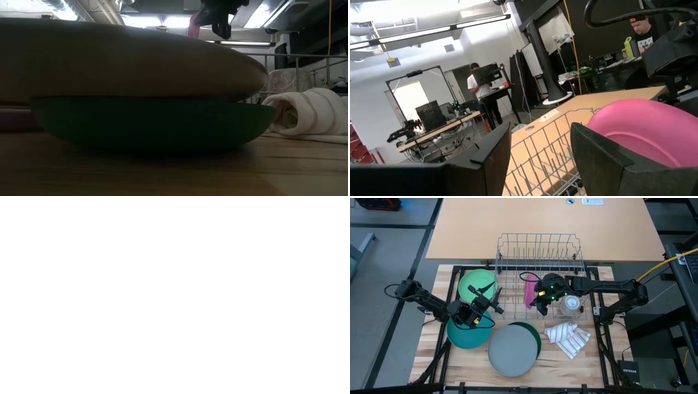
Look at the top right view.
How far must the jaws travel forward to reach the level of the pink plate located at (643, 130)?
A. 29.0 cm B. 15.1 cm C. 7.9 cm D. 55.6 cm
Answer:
C. 7.9 cm
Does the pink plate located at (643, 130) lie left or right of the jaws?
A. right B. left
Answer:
A. right
